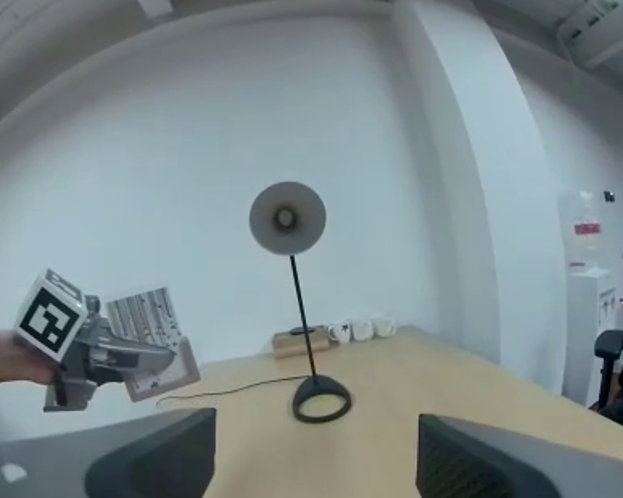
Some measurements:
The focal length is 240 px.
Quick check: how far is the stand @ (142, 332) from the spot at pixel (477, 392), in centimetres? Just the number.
62.7

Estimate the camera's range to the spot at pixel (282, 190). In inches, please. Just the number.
16.1

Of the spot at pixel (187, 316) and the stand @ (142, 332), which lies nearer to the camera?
stand @ (142, 332)

